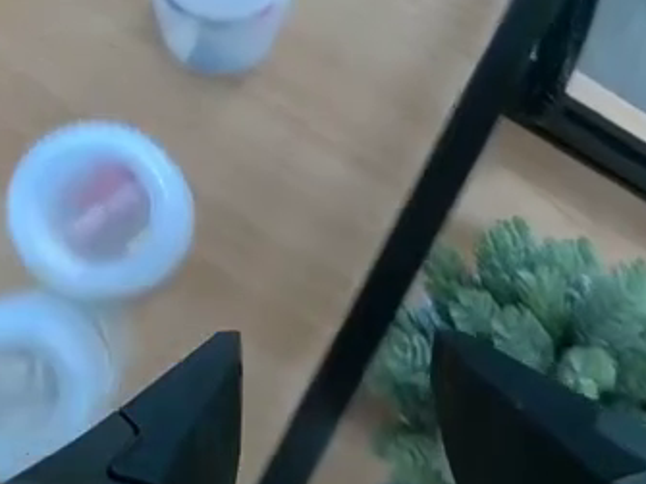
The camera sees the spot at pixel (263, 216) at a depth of 176 mm.
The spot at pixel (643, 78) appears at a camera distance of 1194 mm.
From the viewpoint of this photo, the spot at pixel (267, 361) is 175 mm away.
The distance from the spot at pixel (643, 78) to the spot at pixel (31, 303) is 1272 mm.
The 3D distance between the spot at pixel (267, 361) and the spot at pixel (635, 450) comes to 120 mm.
